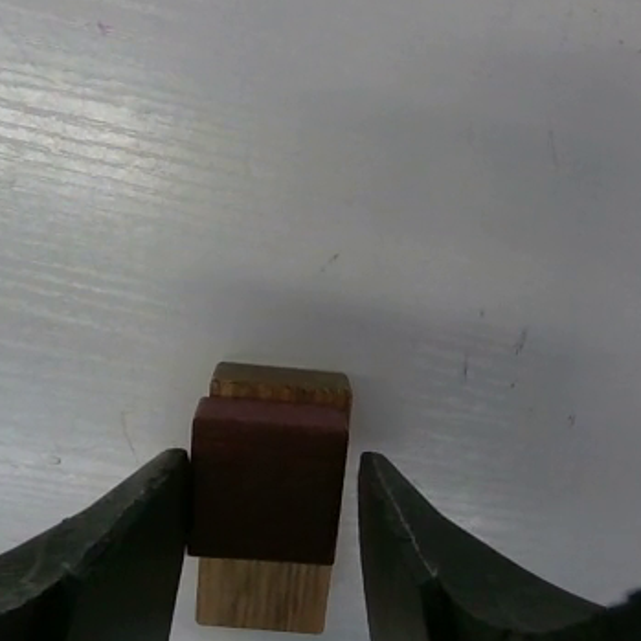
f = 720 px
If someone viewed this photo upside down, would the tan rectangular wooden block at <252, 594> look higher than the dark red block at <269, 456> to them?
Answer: yes
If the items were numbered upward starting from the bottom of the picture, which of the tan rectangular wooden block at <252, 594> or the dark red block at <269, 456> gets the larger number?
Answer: the dark red block
